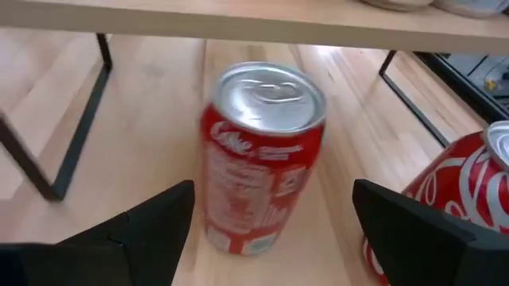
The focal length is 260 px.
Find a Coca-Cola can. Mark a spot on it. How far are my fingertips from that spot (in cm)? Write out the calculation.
Where the fingertips would meet: at (277, 187), depth ≈ 10.9 cm
Coca-Cola can: at (262, 124), depth ≈ 10.8 cm
Ahead = object depth − fingertip depth = 10.8 − 10.9 = -0.1 cm
Right of the fingertips ≈ -0.6 cm
Down from the fingertips ≈ -2.7 cm
Total distance = √(ahead² + right² + down²) = √((-0.1)² + (-0.6)² + (-2.7)²) = 2.8 cm
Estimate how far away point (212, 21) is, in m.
0.118
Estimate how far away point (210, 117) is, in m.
0.117
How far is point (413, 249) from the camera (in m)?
0.072
